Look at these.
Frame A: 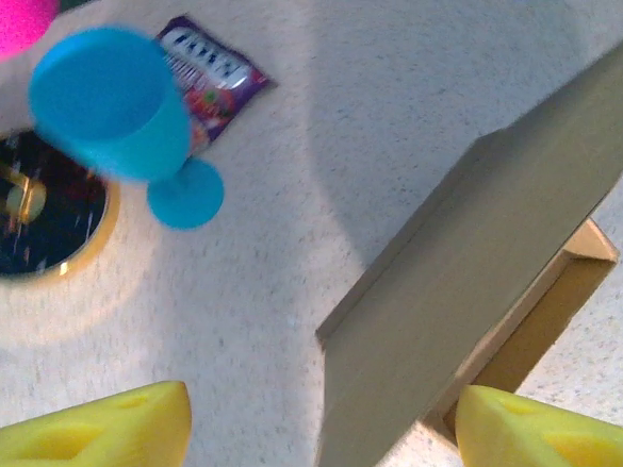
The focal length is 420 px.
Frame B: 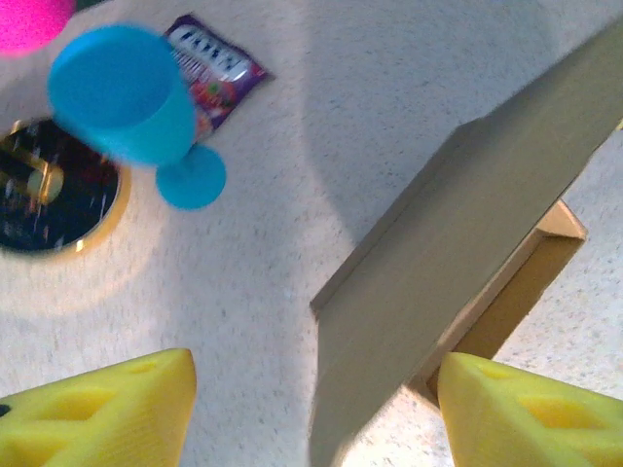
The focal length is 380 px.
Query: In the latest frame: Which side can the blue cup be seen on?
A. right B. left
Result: B
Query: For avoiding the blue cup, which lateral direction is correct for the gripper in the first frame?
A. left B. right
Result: B
